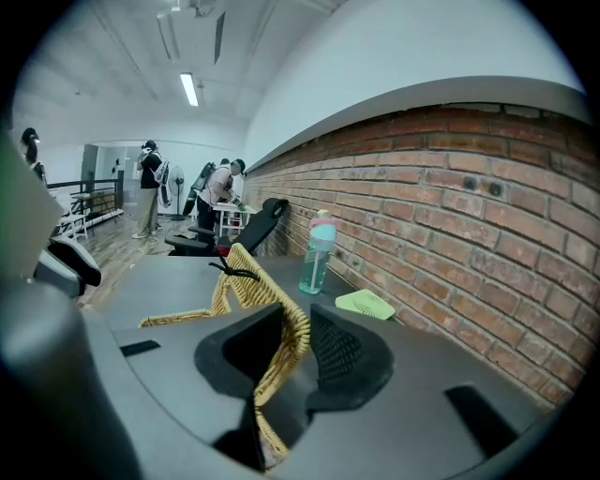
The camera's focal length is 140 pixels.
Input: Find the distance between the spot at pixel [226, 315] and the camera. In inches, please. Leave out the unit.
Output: 2.9
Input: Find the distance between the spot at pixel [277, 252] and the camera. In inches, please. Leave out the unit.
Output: 49.9
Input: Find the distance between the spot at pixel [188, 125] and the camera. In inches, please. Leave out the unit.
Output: 109.3
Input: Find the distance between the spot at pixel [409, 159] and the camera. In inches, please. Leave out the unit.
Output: 14.2
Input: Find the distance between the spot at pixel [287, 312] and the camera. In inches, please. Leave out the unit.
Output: 4.2
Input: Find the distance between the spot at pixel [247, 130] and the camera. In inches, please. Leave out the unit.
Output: 138.6
